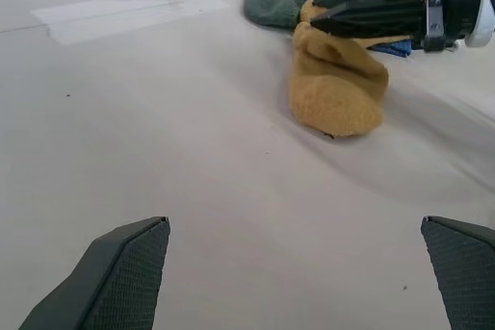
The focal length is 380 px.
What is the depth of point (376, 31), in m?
0.254
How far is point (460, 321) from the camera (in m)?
0.086
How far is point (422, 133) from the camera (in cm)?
27.0
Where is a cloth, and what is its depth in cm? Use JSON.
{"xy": [339, 84], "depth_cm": 24.8}
